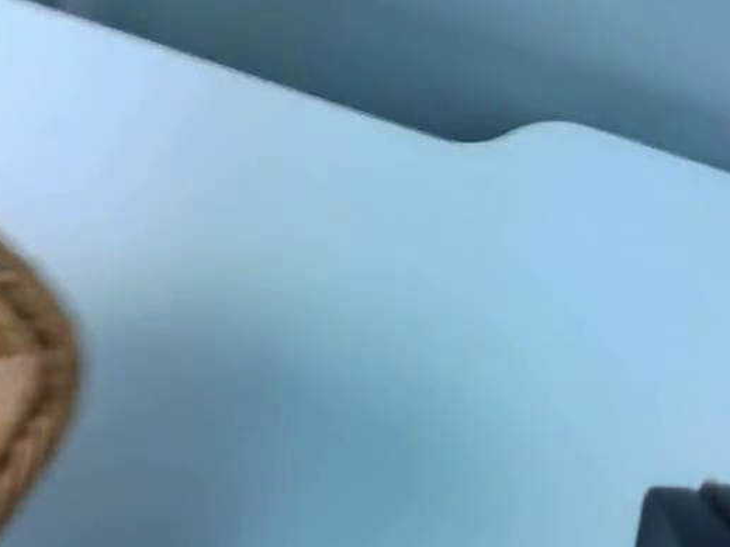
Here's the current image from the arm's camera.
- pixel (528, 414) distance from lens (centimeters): 39.0
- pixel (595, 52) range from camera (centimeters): 41.5
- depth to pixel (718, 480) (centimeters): 39.4
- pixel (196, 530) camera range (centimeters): 35.1
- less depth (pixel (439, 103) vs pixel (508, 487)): pixel (508, 487)
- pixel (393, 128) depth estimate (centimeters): 42.6
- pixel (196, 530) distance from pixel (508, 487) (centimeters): 13.6
